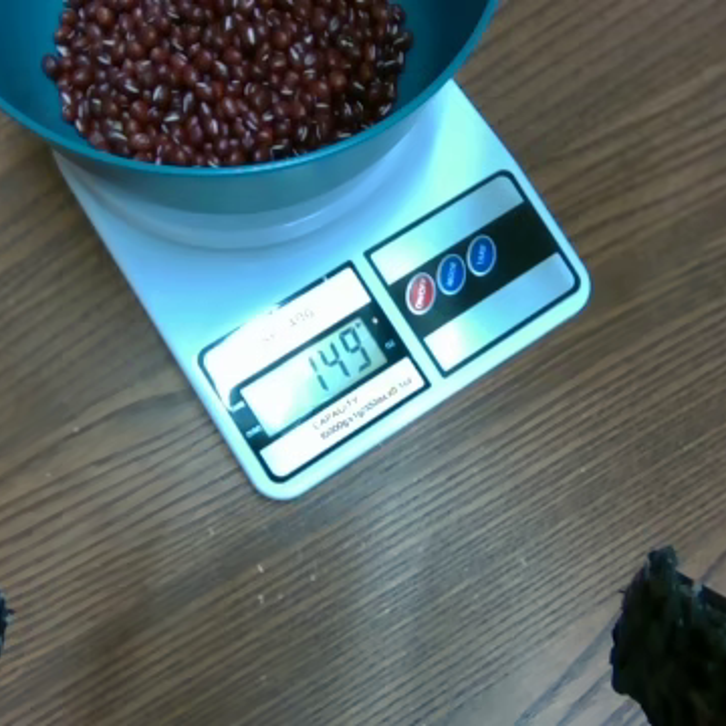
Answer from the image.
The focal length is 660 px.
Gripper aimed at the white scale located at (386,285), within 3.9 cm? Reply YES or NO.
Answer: YES
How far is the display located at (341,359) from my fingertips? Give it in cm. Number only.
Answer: 15.1
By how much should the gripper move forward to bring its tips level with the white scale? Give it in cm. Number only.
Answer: 16.3
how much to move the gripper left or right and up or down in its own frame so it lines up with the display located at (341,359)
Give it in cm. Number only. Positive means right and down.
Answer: [0.7, 3.2]
